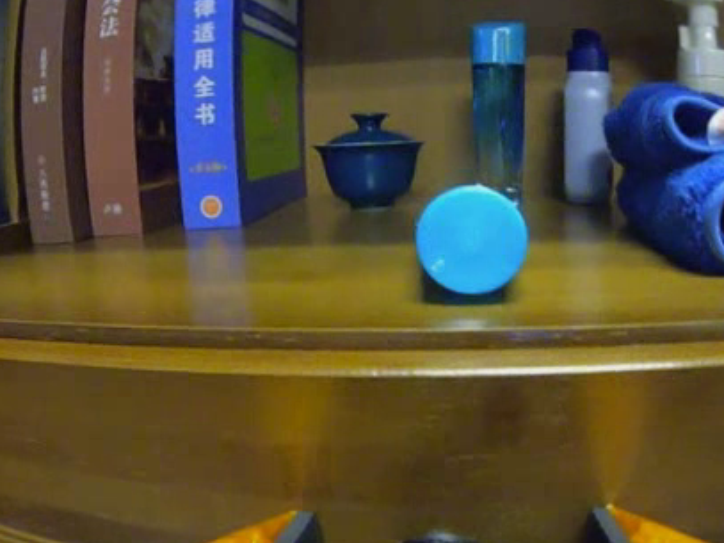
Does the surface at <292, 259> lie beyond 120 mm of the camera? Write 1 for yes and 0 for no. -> 1
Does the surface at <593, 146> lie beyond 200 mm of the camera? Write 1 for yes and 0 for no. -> 1
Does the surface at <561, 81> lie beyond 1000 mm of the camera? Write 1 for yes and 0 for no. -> 0
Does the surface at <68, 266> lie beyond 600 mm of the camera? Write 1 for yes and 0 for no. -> 0
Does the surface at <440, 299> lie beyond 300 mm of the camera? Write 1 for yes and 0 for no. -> 0
